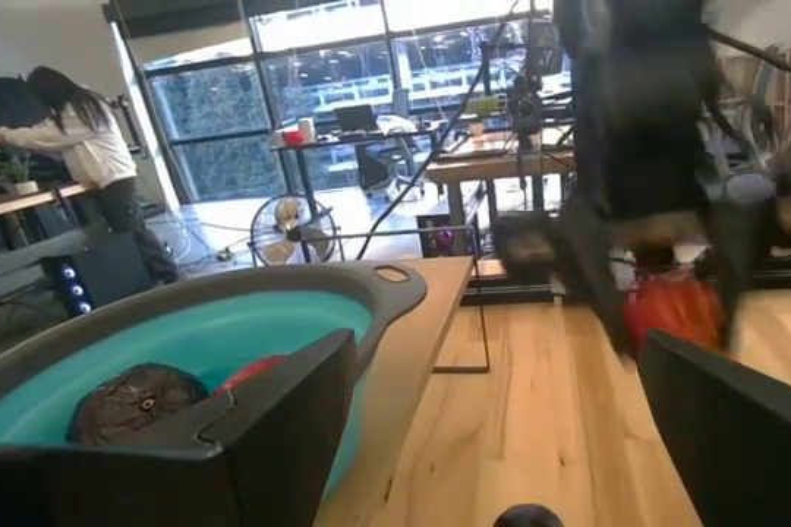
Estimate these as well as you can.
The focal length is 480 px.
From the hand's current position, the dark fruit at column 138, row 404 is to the left.
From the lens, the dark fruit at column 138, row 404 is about 236 millimeters away.
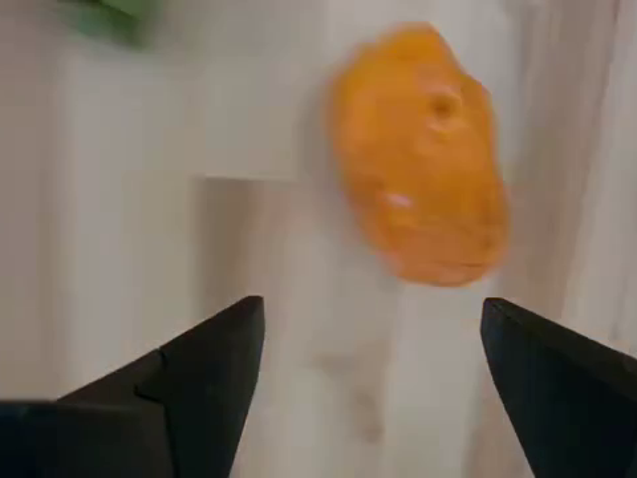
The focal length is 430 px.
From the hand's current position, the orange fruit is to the right.
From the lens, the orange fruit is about 143 millimeters away.
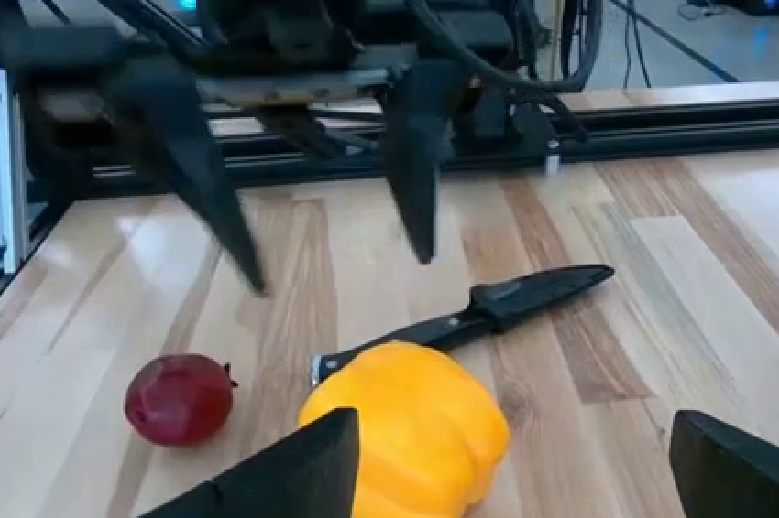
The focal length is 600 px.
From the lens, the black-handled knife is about 357 millimeters away.
